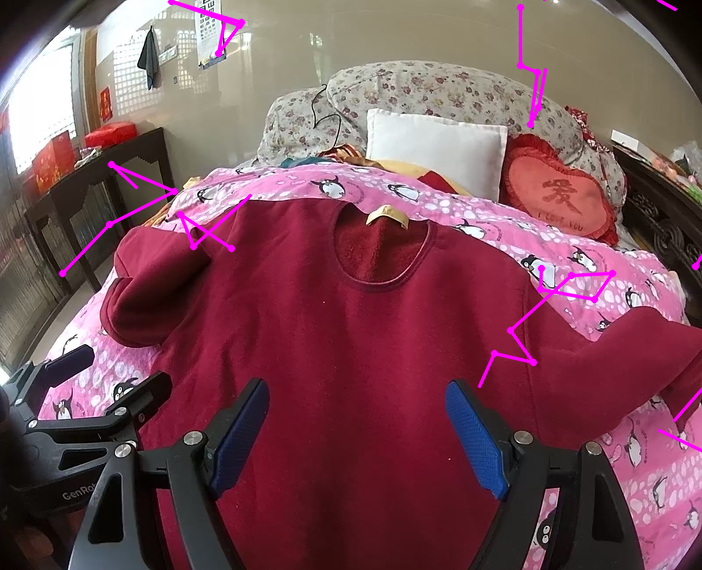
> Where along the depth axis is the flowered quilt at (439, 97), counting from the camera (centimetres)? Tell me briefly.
Around 59.7 cm.
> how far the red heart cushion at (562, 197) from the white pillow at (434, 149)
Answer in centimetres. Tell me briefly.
Looks like 38.2 cm.
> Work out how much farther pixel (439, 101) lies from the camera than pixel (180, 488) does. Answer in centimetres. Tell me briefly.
Approximately 55.4 cm.
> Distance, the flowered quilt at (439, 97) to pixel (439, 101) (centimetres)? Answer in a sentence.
They're about 1.6 cm apart.
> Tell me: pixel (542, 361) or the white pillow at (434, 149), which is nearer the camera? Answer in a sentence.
The closer one is pixel (542, 361).
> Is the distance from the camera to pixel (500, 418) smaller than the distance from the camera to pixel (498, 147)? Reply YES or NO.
YES
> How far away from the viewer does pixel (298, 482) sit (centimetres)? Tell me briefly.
15.0 cm, roughly.
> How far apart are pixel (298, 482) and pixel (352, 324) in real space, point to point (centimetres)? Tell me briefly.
Roughly 12.7 cm.
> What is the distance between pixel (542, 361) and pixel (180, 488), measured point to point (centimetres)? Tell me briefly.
Approximately 21.3 cm.
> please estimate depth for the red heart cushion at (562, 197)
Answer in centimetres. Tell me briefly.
52.7 cm, roughly.
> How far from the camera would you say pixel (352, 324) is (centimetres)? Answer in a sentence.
The depth is 21.6 cm.
